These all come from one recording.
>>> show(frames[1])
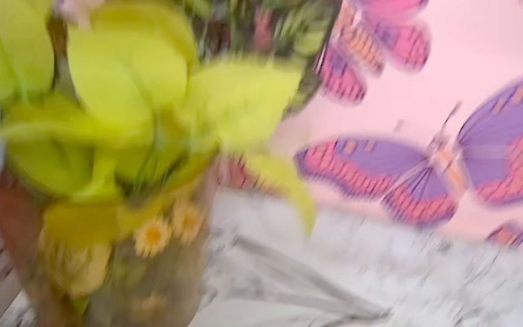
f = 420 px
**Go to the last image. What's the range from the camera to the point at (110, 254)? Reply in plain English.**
The point at (110, 254) has a depth from the camera of 26.4 cm.

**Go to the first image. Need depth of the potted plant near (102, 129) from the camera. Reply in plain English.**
The potted plant near (102, 129) appears at a camera distance of 22.0 cm.

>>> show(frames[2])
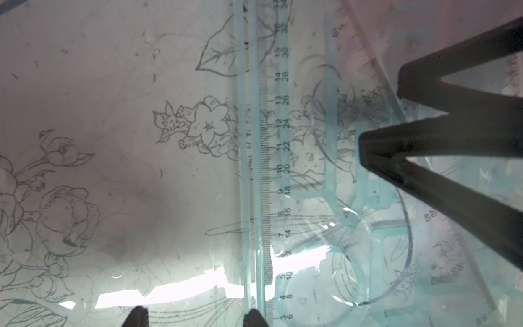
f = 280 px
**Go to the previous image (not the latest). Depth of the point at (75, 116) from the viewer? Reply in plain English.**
From the lens, the point at (75, 116) is about 21.4 cm away.

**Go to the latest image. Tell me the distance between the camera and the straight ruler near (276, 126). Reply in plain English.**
The distance between the lens and the straight ruler near (276, 126) is 14.6 cm.

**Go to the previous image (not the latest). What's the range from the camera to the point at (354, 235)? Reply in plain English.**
Measured from the camera, the point at (354, 235) is 47.6 cm away.

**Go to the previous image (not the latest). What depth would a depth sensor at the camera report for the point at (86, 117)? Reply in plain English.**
The camera depth at the point at (86, 117) is 21.5 cm.

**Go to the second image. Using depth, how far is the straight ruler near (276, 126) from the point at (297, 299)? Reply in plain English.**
Measured point to point, the straight ruler near (276, 126) and the point at (297, 299) are 8.7 cm apart.

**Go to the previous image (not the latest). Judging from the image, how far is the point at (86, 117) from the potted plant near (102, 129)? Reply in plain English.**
From the point at (86, 117) to the potted plant near (102, 129) it is 0.9 cm.

